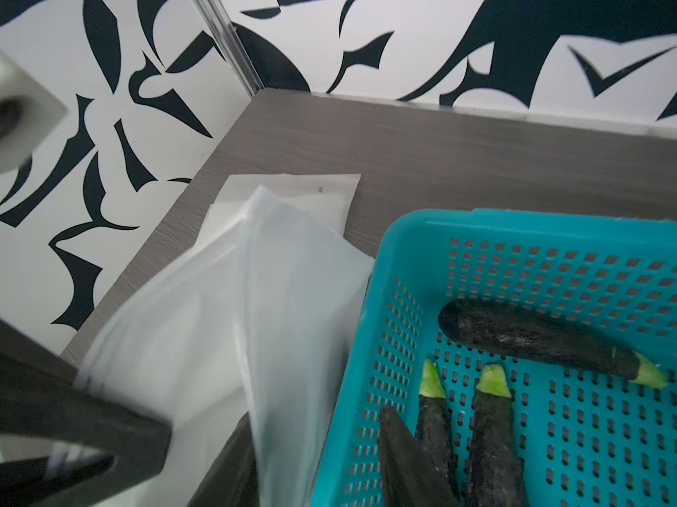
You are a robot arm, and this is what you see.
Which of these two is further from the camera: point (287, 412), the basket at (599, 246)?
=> The basket at (599, 246).
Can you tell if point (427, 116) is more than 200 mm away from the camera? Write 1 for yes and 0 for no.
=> 1
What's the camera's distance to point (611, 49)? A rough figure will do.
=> About 301 mm.
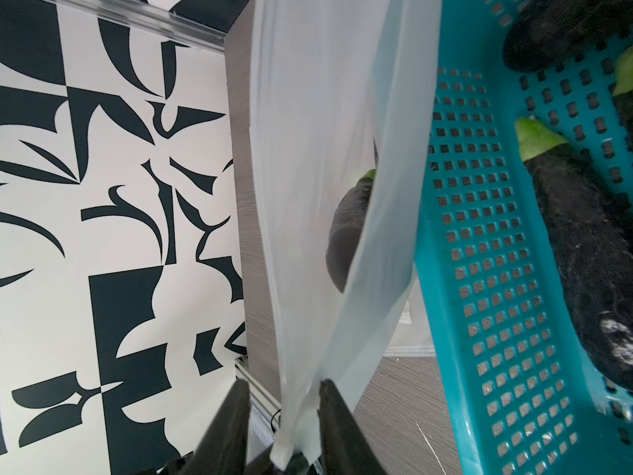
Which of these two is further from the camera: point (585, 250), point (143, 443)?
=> Point (143, 443).
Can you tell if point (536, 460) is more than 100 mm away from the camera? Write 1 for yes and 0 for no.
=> 1
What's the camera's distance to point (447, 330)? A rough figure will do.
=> About 161 mm.
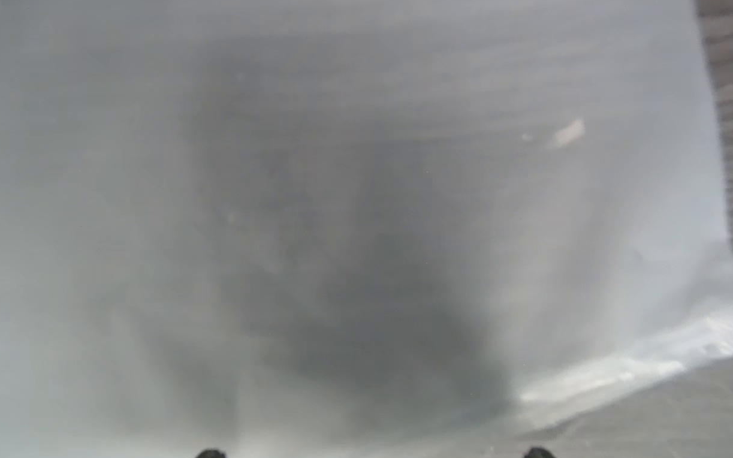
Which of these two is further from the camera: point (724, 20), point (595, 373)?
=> Point (595, 373).
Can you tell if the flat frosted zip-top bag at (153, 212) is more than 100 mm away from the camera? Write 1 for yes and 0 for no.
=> 0
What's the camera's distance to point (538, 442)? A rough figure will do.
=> About 103 mm.
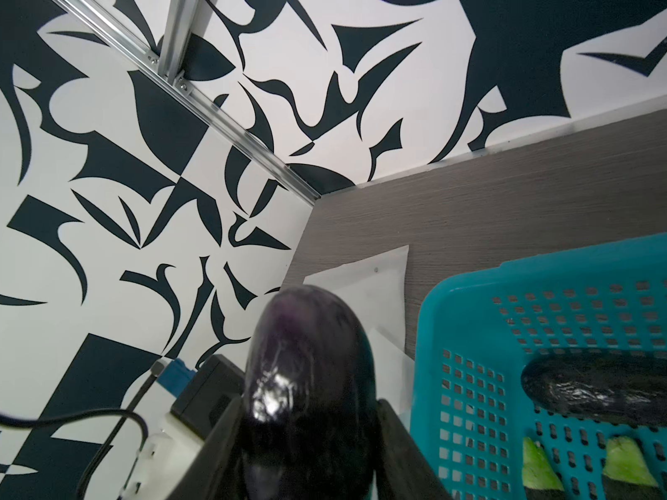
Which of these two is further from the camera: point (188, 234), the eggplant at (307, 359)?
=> Point (188, 234).
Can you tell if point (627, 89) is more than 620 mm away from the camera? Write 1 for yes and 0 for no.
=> 0
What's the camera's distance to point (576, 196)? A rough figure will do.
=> About 300 mm.
